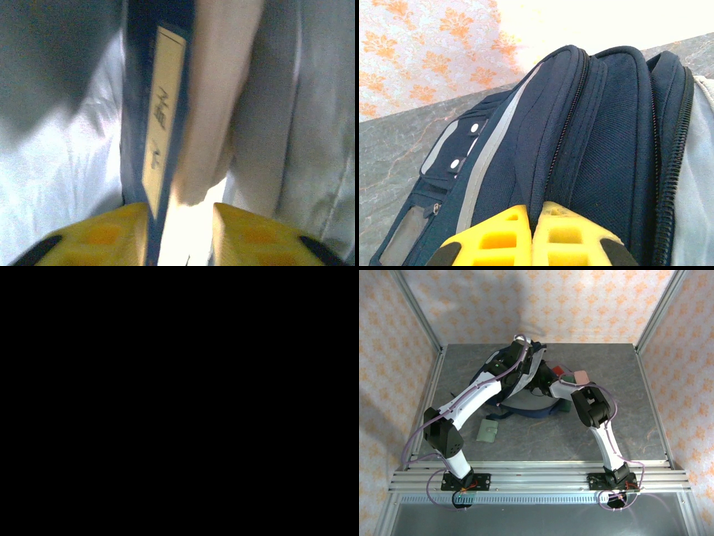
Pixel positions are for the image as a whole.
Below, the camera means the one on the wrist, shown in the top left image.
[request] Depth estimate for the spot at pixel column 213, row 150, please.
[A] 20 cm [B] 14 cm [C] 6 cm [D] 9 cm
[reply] D
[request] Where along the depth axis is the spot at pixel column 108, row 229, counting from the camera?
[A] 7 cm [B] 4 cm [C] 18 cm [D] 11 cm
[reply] A
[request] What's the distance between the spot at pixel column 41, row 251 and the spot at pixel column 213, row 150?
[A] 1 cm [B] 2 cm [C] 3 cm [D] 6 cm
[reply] D
